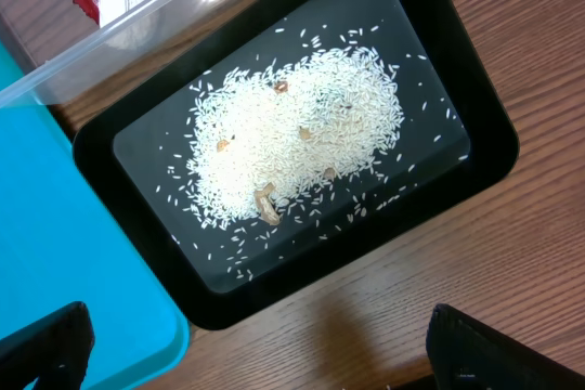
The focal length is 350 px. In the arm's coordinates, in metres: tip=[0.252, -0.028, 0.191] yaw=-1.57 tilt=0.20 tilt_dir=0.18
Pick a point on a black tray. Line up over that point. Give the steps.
Black tray: pixel (122, 161)
Going straight down, the gripper lands at: (268, 180)
Error right in the picture ≈ -0.122 m
Error up in the picture ≈ 0.013 m
Picture right, in the arm's axes = (cos(yaw), sin(yaw)) = (cos(-1.57), sin(-1.57)) = (0.001, -1.000)
Picture up, in the arm's axes = (-sin(yaw), cos(yaw)) = (1.000, 0.001)
Move = error right × picture right + error up × picture up = -0.122 × (0.001, -1.000) + 0.013 × (1.000, 0.001) = (0.013, 0.122) m
New position = tip + move = (0.252, -0.028) + (0.013, 0.122) = (0.265, 0.094) m
Length of the move = √(0.013² + 0.122²) = 0.123 m
Lined up to begin with (within 0.02 m)? 0.123 ≥ 0.02, so no
